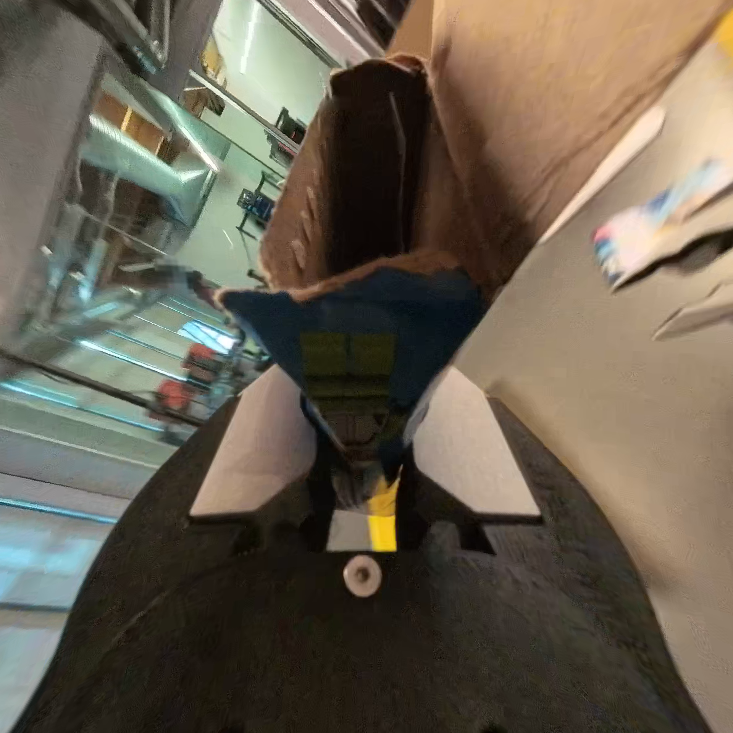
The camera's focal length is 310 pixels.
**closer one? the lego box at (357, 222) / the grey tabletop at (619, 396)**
The lego box is closest.

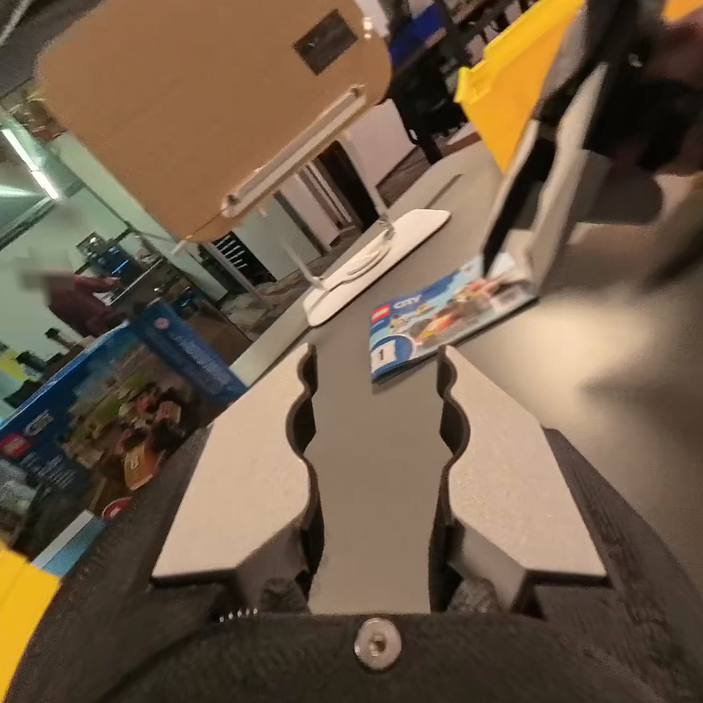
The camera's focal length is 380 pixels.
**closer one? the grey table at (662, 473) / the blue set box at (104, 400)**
The grey table is closest.

